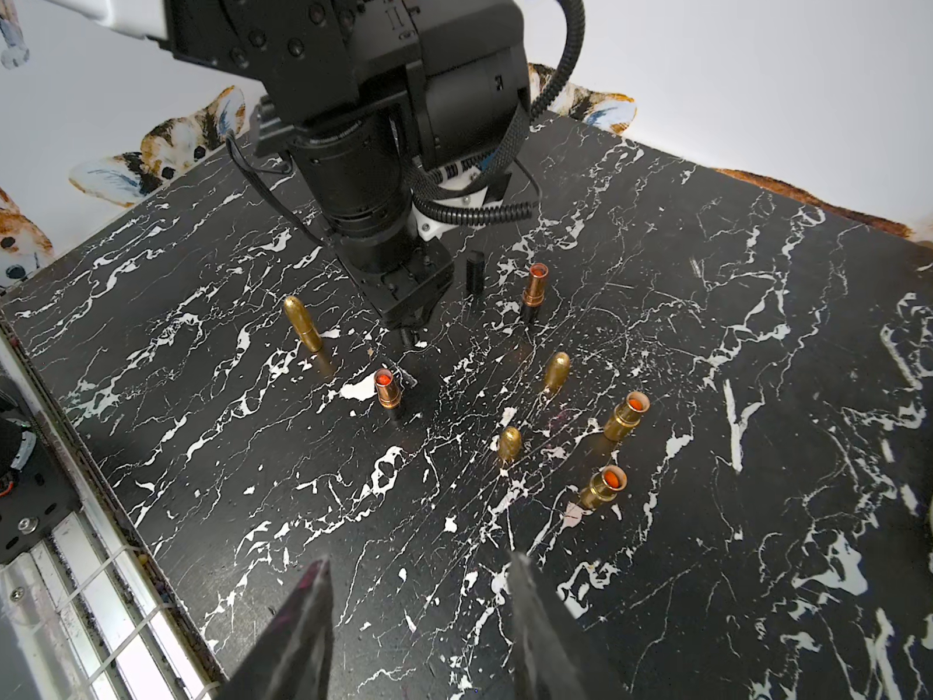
I need to line up with the uncapped lipstick at 387,387. How far sideways, in inches? Reply in plain English. About 1.3 in to the left, I think.
